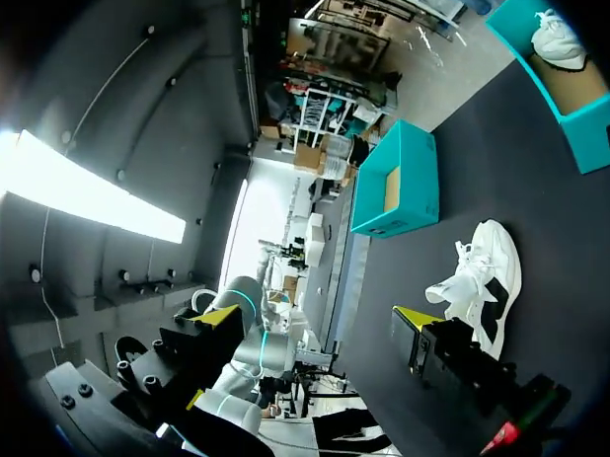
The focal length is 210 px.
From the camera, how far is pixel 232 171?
4903 mm

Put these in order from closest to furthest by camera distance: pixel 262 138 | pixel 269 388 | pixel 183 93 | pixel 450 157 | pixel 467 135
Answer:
pixel 467 135
pixel 450 157
pixel 183 93
pixel 269 388
pixel 262 138

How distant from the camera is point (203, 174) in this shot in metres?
4.17

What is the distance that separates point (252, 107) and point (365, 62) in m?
2.87

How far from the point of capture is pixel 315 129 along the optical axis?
3866 mm

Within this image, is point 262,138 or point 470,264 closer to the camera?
point 470,264

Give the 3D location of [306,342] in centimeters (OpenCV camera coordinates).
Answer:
(0.2, 153.6, 249.2)

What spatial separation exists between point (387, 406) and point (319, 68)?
3737mm

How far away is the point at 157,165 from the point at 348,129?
11.311 ft

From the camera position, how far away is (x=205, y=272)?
447.6 centimetres

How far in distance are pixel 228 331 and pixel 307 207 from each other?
14.286 ft

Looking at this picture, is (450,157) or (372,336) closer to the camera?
(450,157)

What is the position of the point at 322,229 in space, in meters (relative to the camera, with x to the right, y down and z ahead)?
(0.196, 0.011, 2.352)

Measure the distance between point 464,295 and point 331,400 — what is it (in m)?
3.55

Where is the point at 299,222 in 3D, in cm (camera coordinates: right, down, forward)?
(-11.0, -12.0, 419.2)

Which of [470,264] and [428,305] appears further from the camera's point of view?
[428,305]

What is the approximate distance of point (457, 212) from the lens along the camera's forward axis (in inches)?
16.00

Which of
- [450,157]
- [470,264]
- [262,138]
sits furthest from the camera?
[262,138]

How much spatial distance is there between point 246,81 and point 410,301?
4.39 metres

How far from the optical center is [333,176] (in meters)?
2.92

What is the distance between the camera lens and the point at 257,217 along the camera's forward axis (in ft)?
15.45

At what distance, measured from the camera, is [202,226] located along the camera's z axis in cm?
461.9

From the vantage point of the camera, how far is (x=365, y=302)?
834 mm
